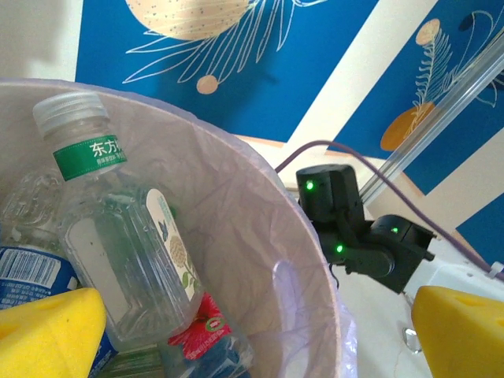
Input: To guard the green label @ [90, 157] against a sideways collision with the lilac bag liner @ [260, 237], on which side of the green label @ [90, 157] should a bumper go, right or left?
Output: Right
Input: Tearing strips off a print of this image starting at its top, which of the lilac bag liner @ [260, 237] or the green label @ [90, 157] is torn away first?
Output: The green label
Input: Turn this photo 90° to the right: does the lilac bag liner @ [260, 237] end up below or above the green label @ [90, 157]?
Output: Below
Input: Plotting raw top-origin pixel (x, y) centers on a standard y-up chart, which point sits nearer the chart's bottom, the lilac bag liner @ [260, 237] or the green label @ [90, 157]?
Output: The green label
